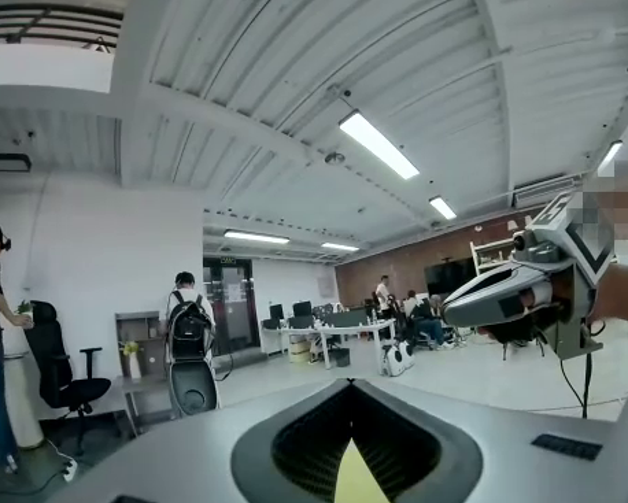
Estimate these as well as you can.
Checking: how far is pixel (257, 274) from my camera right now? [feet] 16.7 ft
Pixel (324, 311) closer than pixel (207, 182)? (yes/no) no
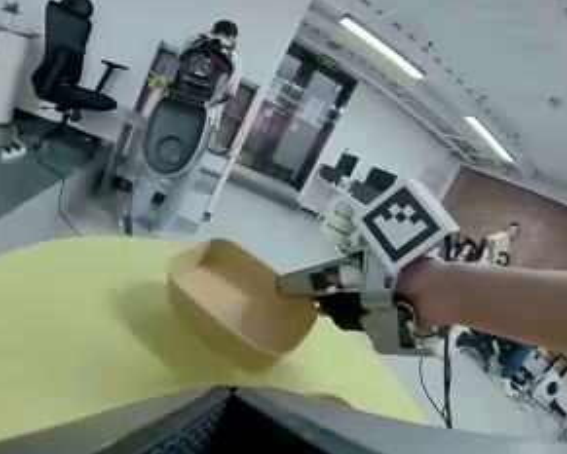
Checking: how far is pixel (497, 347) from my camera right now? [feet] 10.2 ft
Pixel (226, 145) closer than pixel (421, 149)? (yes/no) yes
